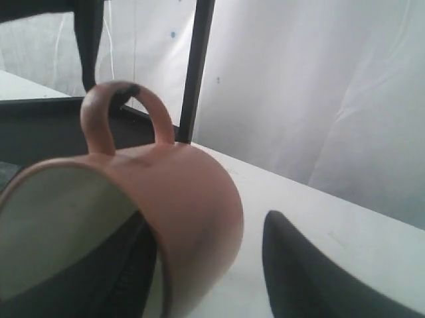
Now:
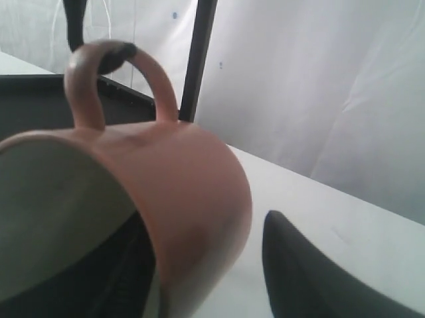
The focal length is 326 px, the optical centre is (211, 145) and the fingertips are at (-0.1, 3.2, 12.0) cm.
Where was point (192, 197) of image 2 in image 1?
[188, 208]
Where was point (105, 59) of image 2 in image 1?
[115, 97]
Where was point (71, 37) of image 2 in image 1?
[85, 78]
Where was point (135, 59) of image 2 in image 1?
[139, 96]
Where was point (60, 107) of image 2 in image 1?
[71, 130]
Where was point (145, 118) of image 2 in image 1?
[146, 138]
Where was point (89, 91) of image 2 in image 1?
[102, 123]
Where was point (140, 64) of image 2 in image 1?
[143, 99]
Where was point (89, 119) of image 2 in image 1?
[101, 147]
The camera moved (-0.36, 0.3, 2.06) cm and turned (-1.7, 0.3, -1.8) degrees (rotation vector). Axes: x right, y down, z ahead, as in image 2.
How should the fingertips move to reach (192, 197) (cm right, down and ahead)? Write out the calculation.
Match in image 1: (188, 208)
Lens distortion: small
Corrected for the turn = (188, 208) rotated by (1.7, -0.3, 1.8) degrees = (185, 197)
Shift in x = 185 − 192 = -7 px, too small to triangulate
Estimated depth ≈ 11.0 cm
Right of the camera = (x − centre x) × depth ÷ focal length = (192 − 211) × 11.0 ÷ 326 = -0.6 cm
Down from the camera = (y − centre y) × depth ÷ focal length = (197 − 145) × 11.0 ÷ 326 = 1.8 cm
Offset = (right, down, depth) − fingertips = (-0.6, 1.8, 11.0) − (-0.1, 3.2, 12.0) = (-0.5, -1.4, -1.0) cm
Is that point where the fingertips would close? maybe
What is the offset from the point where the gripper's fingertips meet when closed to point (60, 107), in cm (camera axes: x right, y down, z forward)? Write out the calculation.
Match in image 1: (71, 130)
Lens distortion: small
Corrected for the turn = (71, 130) rotated by (1.7, -0.3, 1.8) degrees = (69, 116)
Shift in x = 69 − 60 = 9 px, too small to triangulate
Estimated depth ≈ 26.3 cm
Right of the camera ≈ -12.0 cm
Down from the camera ≈ -3.0 cm
Offset = (right, down, depth) − fingertips = (-12.0, -3.0, 26.3) − (-0.1, 3.2, 12.0) = (-11.9, -6.2, 14.3) cm
Is that point where the fingertips would close? no
